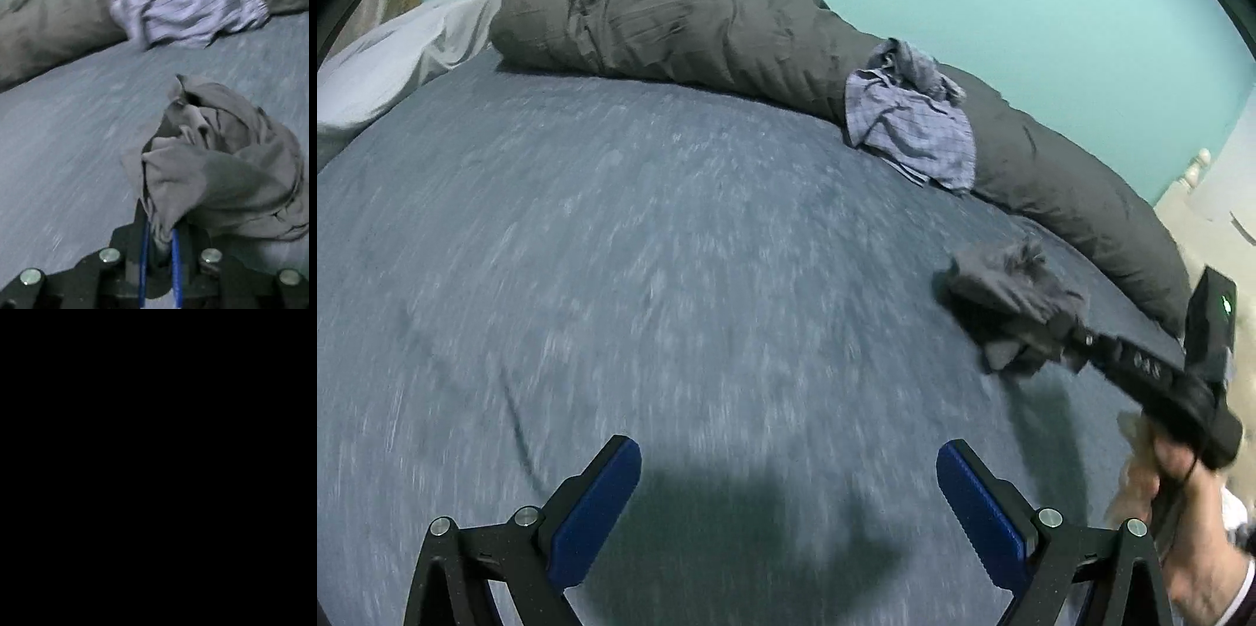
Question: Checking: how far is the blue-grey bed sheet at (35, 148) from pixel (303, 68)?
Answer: approximately 38.4 cm

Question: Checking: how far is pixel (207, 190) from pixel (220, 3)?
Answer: approximately 30.1 cm

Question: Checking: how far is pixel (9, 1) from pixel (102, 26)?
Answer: approximately 41.3 cm

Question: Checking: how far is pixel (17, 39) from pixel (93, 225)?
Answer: approximately 44.1 cm

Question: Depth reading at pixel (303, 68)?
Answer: approximately 24.1 cm

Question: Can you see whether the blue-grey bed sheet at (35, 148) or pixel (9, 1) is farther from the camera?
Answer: pixel (9, 1)

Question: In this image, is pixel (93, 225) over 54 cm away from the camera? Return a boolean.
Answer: false

